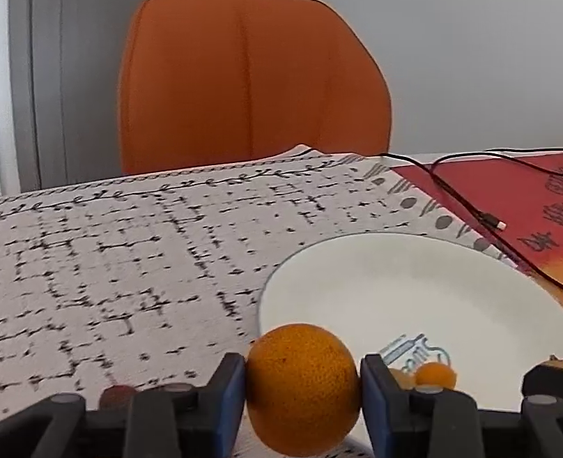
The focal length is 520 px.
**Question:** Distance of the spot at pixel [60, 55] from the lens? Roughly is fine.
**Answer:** about 146 cm

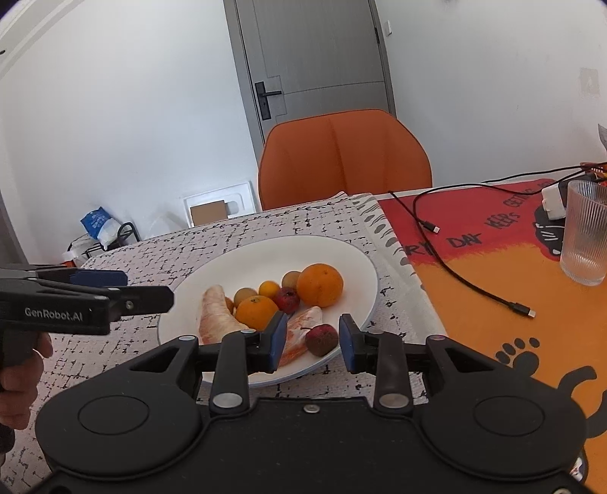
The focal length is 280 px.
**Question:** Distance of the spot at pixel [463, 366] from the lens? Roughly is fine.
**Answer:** about 7 cm

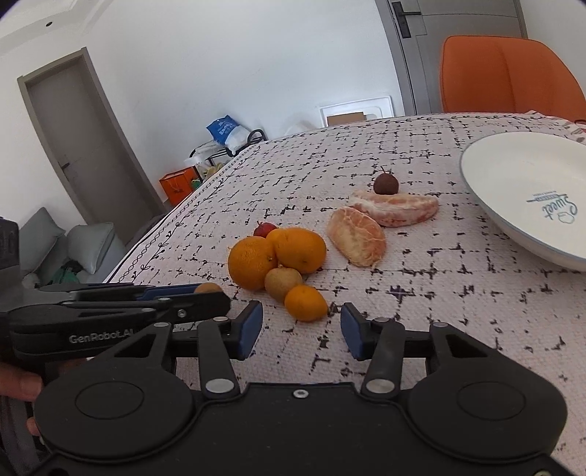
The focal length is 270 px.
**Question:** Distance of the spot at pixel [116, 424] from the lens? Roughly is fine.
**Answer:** about 4 cm

